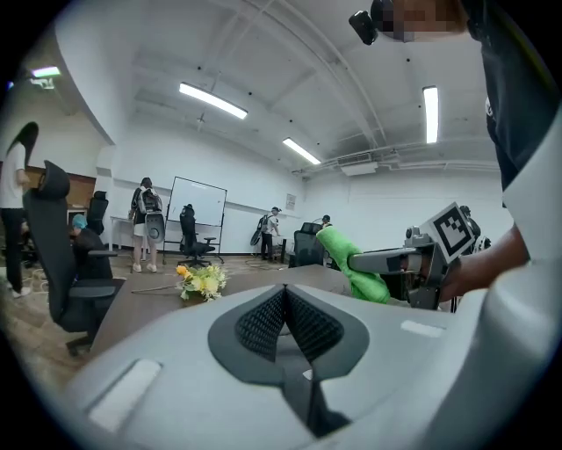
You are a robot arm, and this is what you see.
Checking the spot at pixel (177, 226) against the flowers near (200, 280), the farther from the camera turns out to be the spot at pixel (177, 226).
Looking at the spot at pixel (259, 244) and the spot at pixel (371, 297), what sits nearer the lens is the spot at pixel (371, 297).
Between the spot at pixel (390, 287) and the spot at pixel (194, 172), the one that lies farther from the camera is the spot at pixel (194, 172).
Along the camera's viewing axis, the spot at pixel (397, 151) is 212 centimeters out.
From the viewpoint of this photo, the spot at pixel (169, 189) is 229 centimeters away.
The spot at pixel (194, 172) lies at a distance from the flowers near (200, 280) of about 310 centimeters.
